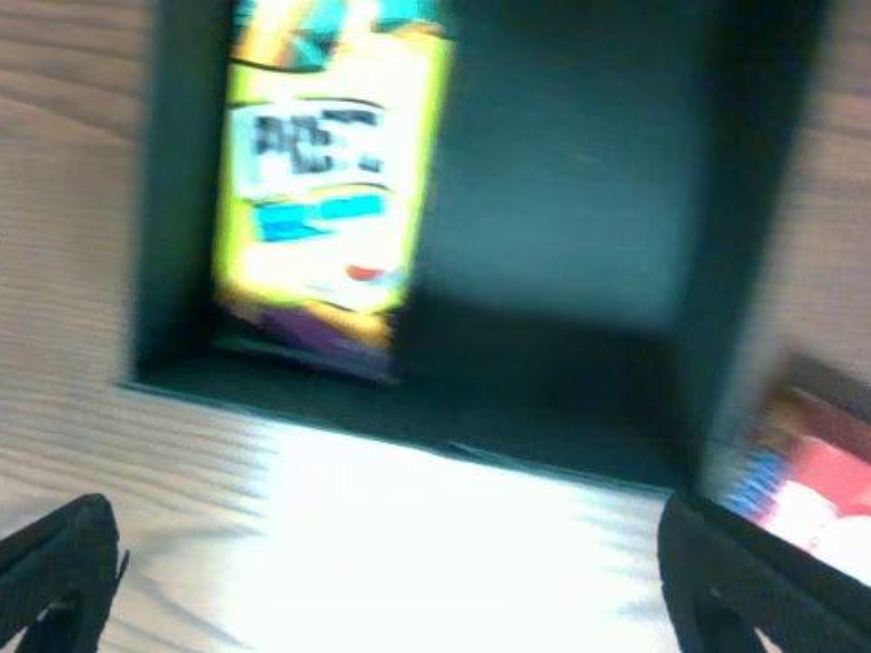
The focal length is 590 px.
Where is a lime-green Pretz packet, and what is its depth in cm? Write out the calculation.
Position in the image: (338, 71)
Edges: (224, 161), (423, 192)
Size in pixels = sqrt((423 - 224)**2 + (192 - 161)**2) = 201 px
Actual size ~ 8.0 cm
Depth = focal length * actual size / size in pixels = 590 * 8.0 / 201 = 23.5 cm
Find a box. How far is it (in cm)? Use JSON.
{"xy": [625, 100], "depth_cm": 23.0}
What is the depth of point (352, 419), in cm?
20.2
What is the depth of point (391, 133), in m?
0.216
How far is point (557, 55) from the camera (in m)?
0.232
